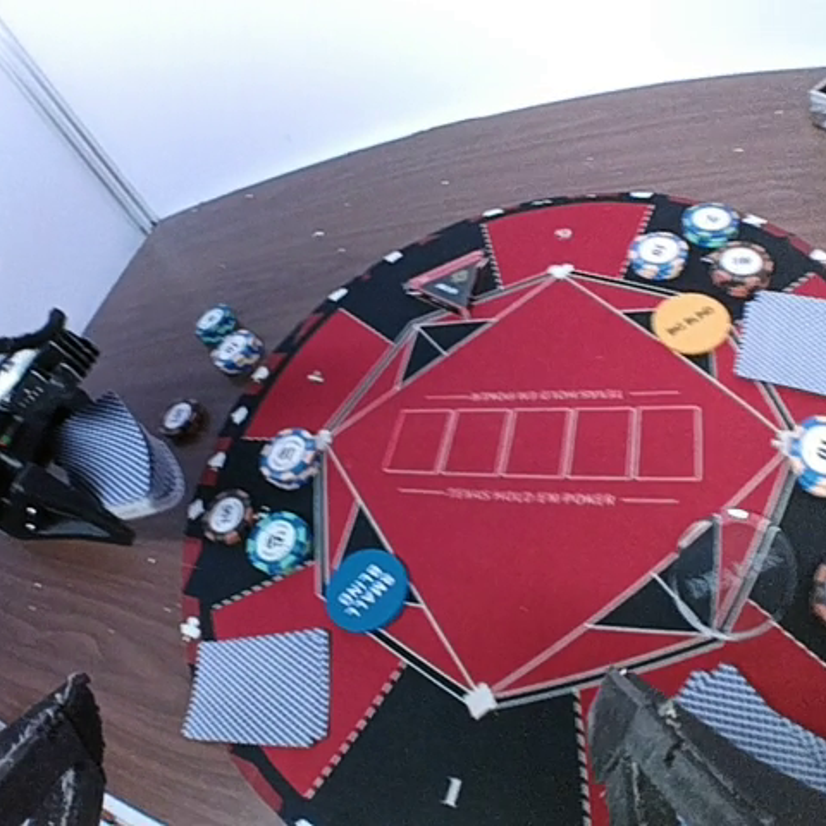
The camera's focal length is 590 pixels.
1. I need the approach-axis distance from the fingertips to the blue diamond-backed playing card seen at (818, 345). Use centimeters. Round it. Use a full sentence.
In the pointing direction, the distance still to close between the jaws and the blue diamond-backed playing card seen at (818, 345) is 19 centimeters.
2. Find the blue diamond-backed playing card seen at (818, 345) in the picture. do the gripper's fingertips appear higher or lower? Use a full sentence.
The gripper's fingertips are lower in the picture.
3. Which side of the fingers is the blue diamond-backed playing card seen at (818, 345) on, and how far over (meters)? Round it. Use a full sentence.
The left-right offset of the blue diamond-backed playing card seen at (818, 345) with respect to the end effector is 0.27 meters to the right.
